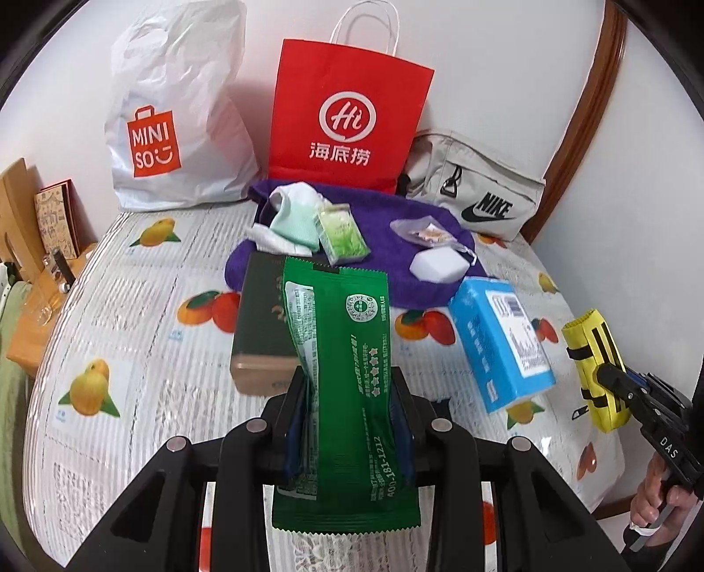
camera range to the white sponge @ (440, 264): 34.3 centimeters
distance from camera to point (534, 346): 26.3 centimeters
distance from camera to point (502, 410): 26.6 centimeters
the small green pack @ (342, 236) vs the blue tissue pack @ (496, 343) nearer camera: the blue tissue pack
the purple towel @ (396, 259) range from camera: 37.6 centimeters
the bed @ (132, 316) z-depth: 23.1 centimeters
